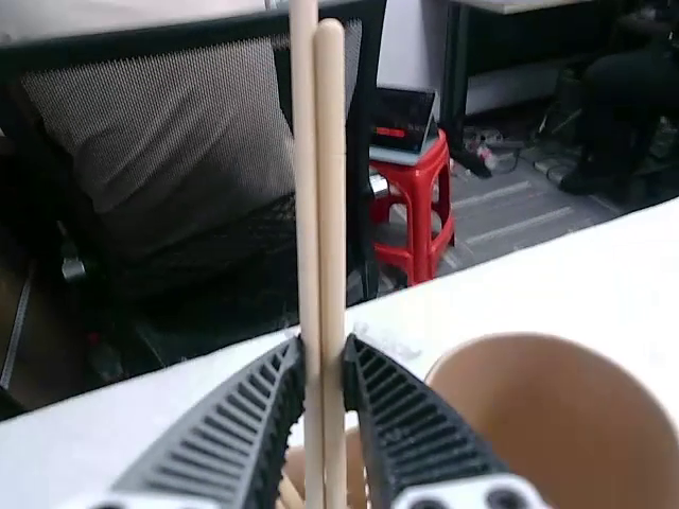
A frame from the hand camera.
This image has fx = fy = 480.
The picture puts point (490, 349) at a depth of 0.178 m.
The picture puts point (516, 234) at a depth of 1.435 m.
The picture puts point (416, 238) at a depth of 1.175 m.
